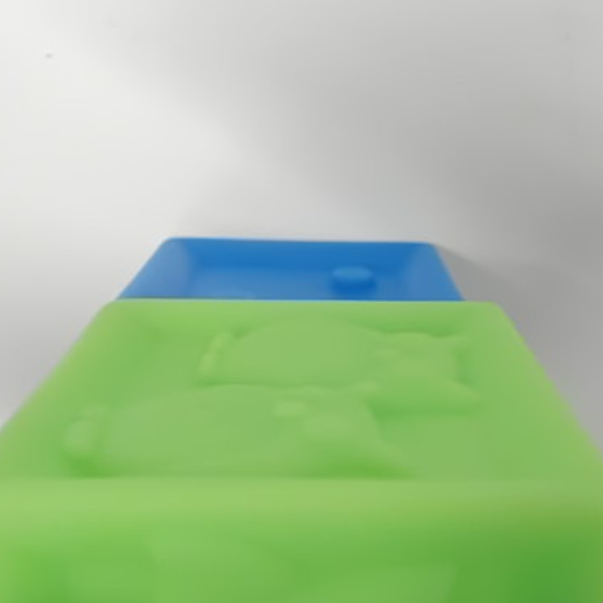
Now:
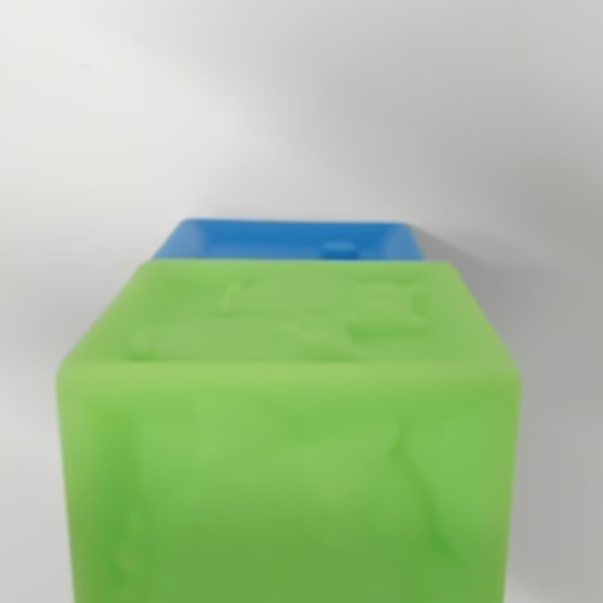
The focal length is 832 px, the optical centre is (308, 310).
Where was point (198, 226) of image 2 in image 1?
[183, 247]
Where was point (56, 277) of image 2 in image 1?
[16, 307]
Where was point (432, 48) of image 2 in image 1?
[465, 33]
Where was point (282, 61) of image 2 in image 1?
[284, 50]
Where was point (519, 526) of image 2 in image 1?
hidden
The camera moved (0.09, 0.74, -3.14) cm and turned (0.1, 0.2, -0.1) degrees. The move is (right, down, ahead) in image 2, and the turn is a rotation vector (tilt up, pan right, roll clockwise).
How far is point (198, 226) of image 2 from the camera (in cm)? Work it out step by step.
Match in image 1: (183, 247)
Lens distortion: small
With the camera's turn undone = (183, 247) rotated by (-0.1, -0.2, 0.1) degrees = (180, 248)
Shift in y = 248 - 226 = 22 px
Pixels from centre = 248 - 310 = -62 px
Depth = (focal length * move down - pixels from centre * move ahead) / shift = (832 * 0.74 - (-62) * (-3.14)) / 22 = (615.68 - 194.68) / 22 = 421 / 22 = 19.1 cm
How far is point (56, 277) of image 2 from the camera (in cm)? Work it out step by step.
Match in image 1: (16, 307)
Lens distortion: small
With the camera's turn undone = (16, 307) rotated by (-0.1, -0.2, 0.1) degrees = (13, 308)
Shift in x = 13 - 56 = -43 px
Pixels from centre = 13 - 308 = -295 px
Depth = (focal length * move right - pixels from centre * move ahead) / shift = (832 * 0.09 - (-295) * (-3.14)) / (-43) = (74.88 - 926.3) / (-43) = -851.42 / (-43) = 19.8 cm
